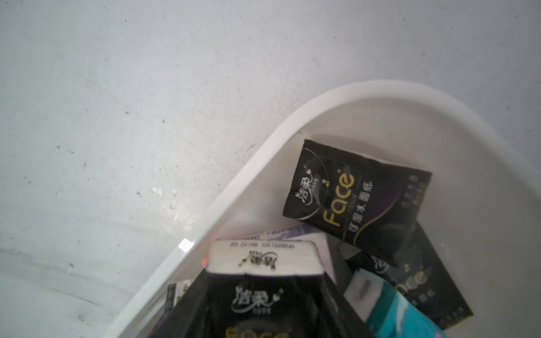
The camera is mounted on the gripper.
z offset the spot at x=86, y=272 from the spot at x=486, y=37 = 2.6 centimeters
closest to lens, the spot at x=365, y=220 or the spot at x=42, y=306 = the spot at x=365, y=220
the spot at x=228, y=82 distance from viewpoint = 13.0 centimeters
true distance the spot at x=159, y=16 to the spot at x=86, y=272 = 18.5 centimeters
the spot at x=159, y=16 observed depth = 13.1 centimeters
